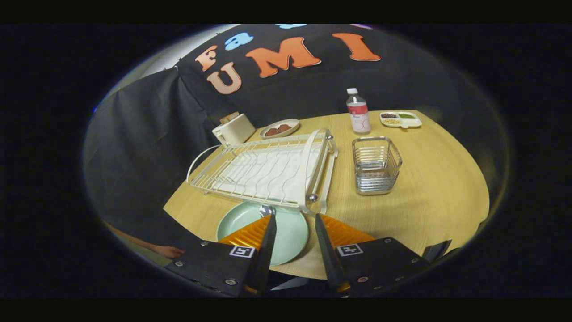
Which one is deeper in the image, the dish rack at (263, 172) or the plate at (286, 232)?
The farther one is the dish rack.
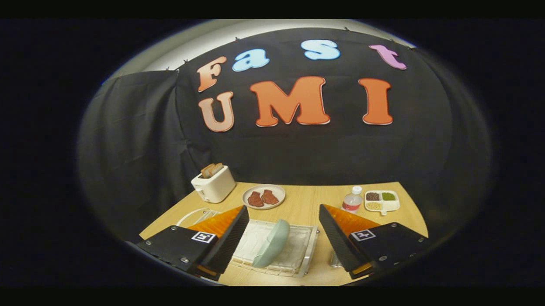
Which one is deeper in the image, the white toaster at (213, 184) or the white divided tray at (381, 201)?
The farther one is the white toaster.
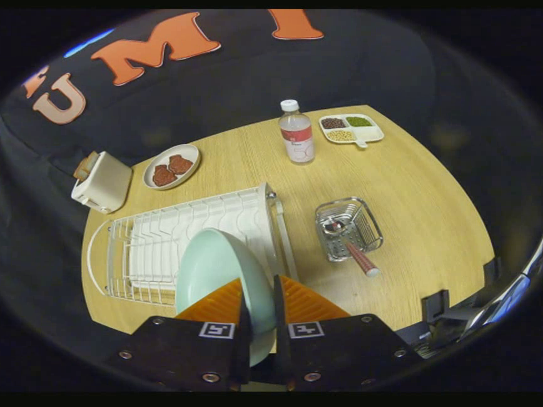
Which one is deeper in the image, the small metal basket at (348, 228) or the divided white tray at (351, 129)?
The farther one is the divided white tray.
